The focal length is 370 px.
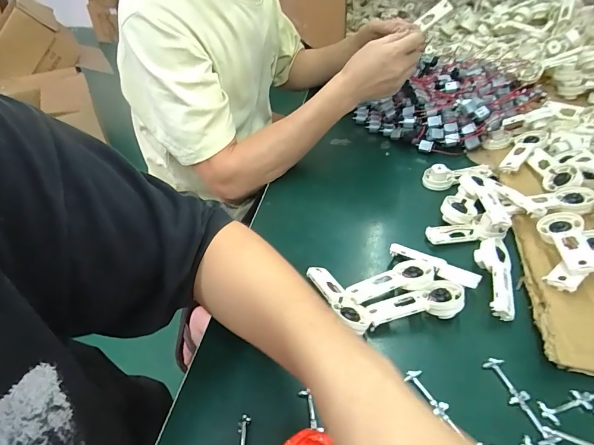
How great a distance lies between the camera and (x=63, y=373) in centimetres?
23.6

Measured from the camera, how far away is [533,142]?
56.6 centimetres

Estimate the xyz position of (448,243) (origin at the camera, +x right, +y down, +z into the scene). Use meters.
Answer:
(0.178, 0.025, 0.457)

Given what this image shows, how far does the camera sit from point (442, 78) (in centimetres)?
64.9

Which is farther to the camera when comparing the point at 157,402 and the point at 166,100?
the point at 166,100

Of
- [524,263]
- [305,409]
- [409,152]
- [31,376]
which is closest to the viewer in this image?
[31,376]

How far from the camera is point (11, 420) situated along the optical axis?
217mm

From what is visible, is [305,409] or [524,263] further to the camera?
[524,263]

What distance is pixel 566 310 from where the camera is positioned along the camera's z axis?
37.0 centimetres

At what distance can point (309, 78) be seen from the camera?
832 mm

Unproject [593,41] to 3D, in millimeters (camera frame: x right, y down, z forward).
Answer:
(524, -322, 708)

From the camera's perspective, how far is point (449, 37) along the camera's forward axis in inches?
36.58

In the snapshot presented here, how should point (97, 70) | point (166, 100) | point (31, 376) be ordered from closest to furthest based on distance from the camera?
point (31, 376), point (166, 100), point (97, 70)

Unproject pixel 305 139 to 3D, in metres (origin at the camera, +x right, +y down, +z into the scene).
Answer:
(0.010, -0.125, 0.559)

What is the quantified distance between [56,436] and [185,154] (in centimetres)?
38.8

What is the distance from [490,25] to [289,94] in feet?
1.562

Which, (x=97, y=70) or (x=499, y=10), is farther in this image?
(x=97, y=70)

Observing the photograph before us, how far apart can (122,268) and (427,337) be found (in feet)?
0.933

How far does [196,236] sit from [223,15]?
1.363ft

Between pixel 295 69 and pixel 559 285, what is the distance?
2.158 feet

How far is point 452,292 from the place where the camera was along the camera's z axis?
0.375m

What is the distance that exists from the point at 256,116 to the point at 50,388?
64.1 cm

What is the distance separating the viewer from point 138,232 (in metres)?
0.265
